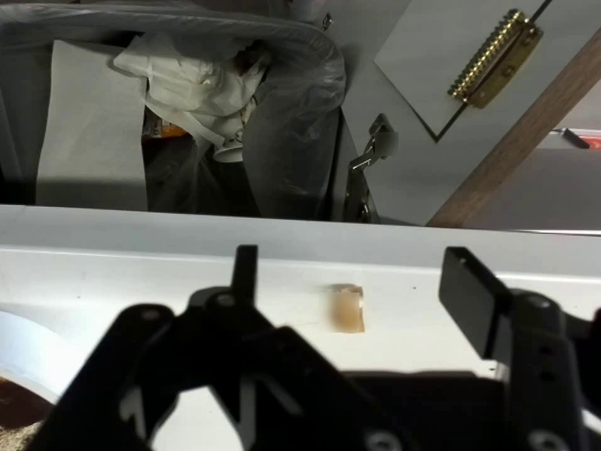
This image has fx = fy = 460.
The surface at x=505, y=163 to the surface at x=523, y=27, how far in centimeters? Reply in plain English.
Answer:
That's roughly 7.7 cm.
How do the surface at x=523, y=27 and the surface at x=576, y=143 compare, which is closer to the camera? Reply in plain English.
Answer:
I'd say the surface at x=523, y=27.
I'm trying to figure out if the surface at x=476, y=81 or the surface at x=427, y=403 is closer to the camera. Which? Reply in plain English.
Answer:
The nearer one is the surface at x=427, y=403.
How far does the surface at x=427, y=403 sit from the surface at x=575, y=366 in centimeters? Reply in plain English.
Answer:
Best guess: 3.1 cm.
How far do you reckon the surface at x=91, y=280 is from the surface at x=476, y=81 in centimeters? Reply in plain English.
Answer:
Around 24.5 cm.
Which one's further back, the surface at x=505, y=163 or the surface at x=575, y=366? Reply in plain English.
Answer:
The surface at x=505, y=163 is further away.
